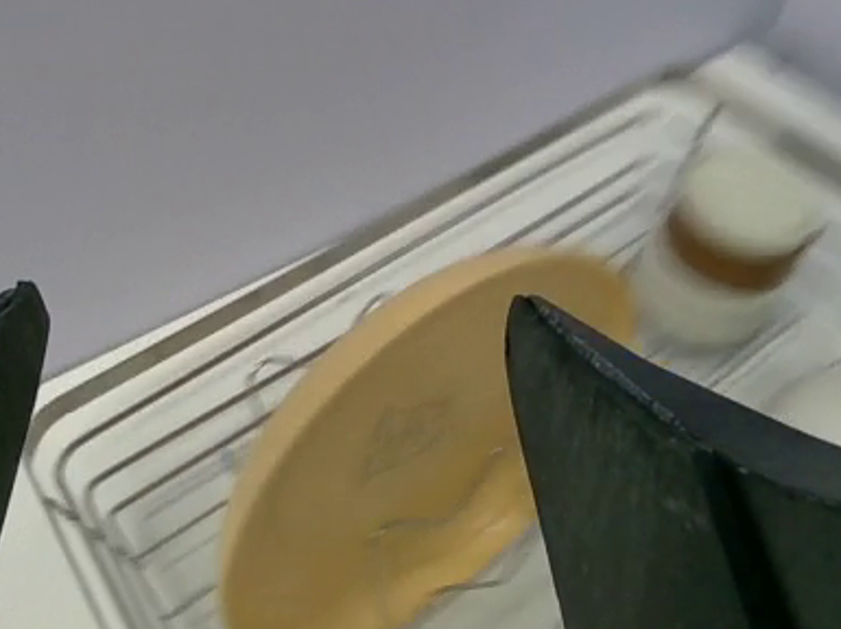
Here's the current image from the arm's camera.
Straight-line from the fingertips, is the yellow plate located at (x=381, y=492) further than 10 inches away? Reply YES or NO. NO
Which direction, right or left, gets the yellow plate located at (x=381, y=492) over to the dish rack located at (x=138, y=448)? left
